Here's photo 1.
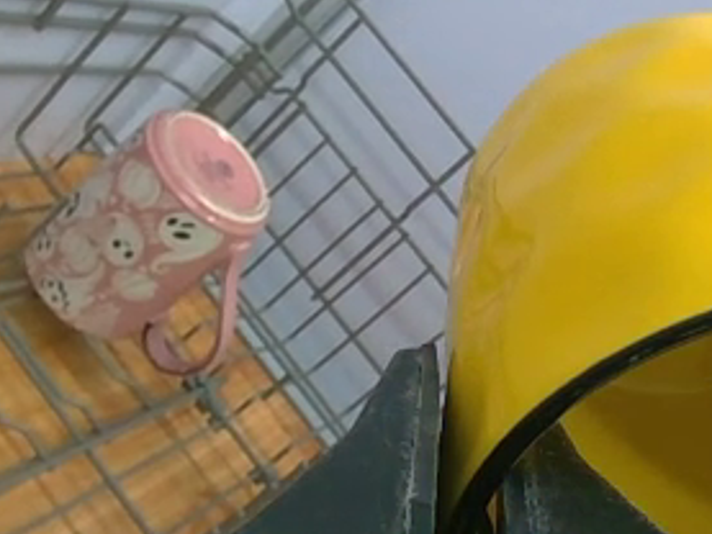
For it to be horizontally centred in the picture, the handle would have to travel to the right.
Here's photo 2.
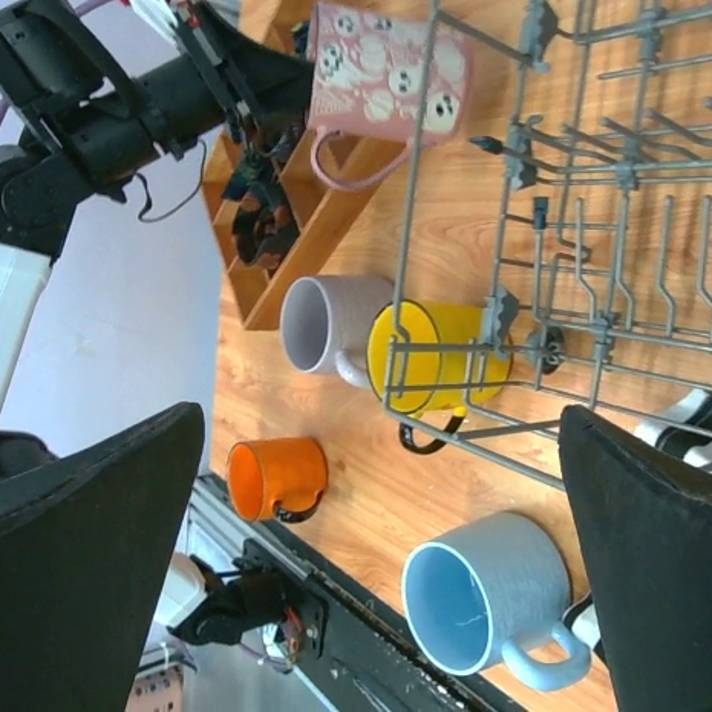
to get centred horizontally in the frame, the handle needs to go left.
